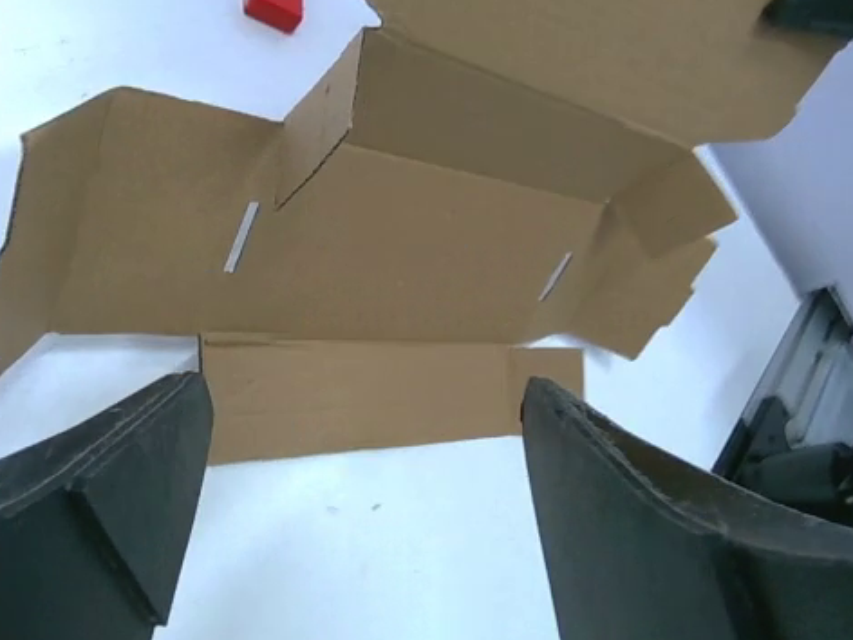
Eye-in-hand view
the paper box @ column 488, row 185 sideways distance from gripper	right: 1.8 inches
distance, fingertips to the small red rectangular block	10.9 inches
